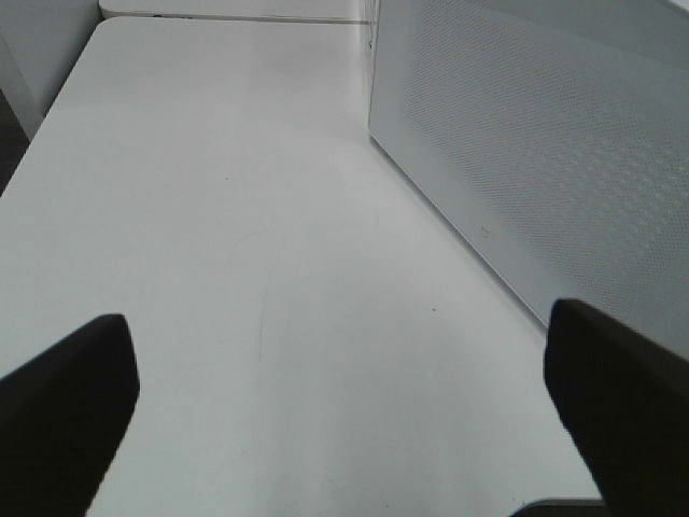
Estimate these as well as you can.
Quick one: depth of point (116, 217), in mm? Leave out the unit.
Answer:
473
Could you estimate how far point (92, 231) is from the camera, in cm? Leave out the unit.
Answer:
46.2
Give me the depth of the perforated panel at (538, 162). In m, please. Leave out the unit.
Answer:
0.348
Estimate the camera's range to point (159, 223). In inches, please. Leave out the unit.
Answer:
18.5
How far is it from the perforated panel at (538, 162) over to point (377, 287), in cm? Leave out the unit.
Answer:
15.8
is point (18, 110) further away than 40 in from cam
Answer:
Nope
